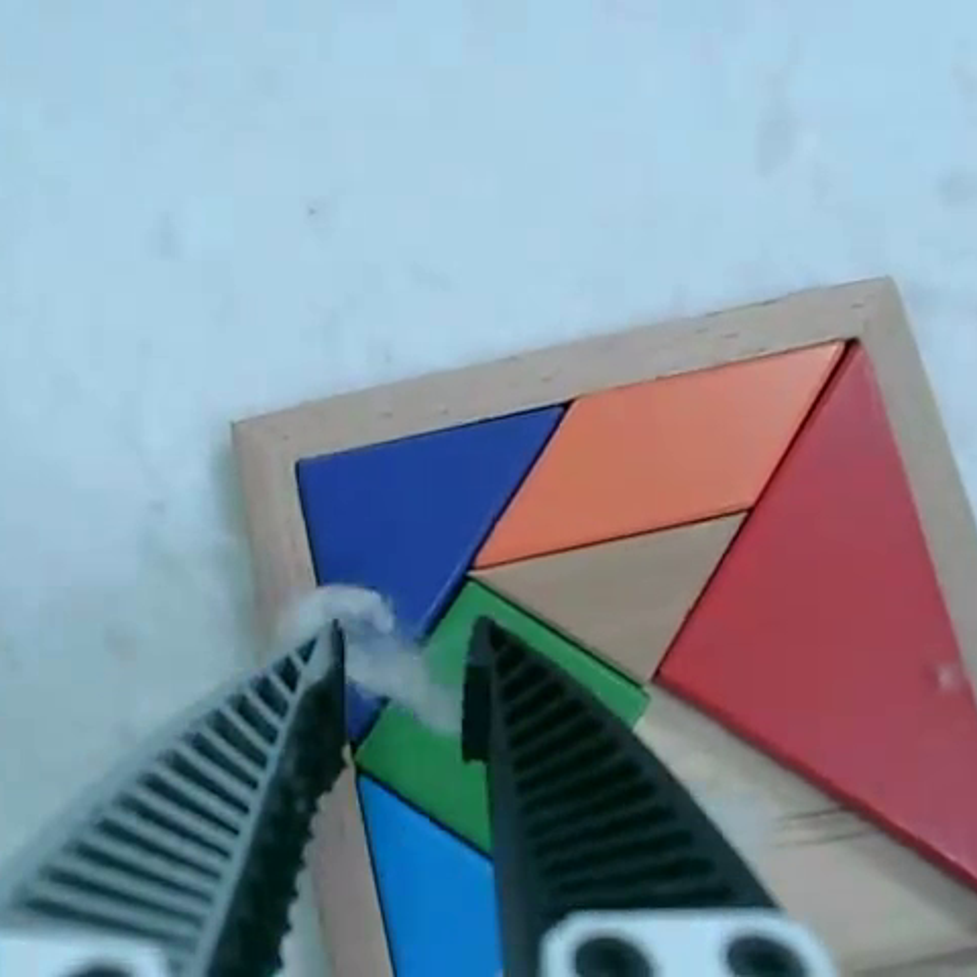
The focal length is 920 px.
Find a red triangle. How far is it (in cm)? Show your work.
Pixel: (815, 646)
Edges: (698, 706), (951, 628)
Span in pixels = sqrt((951 - 698)**2 + (706 - 628)**2) = 265 px
True span ~ 4.1 cm
Distance from the camera = focal length * true span / span in pixels = 920 * 4.1 / 265 = 14.2 cm
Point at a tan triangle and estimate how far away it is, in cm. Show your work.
Pixel: (621, 595)
Edges: (606, 542), (636, 679)
Span in pixels = sqrt((636 - 606)**2 + (679 - 542)**2) = 140 px
True span ~ 2.1 cm
Distance from the camera = focal length * true span / span in pixels = 920 * 2.1 / 140 = 13.8 cm
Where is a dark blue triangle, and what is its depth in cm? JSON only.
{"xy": [399, 513], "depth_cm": 14.4}
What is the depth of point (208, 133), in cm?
16.0
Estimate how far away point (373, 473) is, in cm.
14.5
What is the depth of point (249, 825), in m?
0.094
